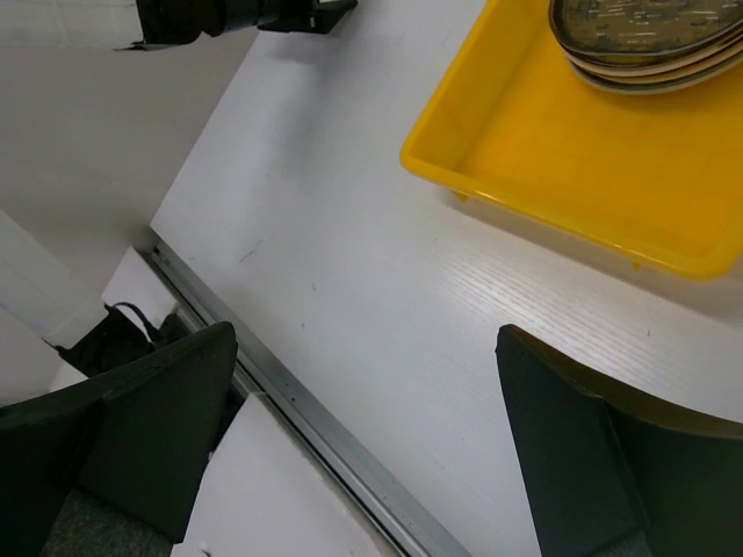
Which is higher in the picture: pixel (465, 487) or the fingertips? the fingertips
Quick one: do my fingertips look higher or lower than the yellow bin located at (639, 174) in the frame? lower
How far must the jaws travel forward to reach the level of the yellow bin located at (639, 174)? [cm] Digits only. 18.8
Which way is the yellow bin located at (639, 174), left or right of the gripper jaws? right
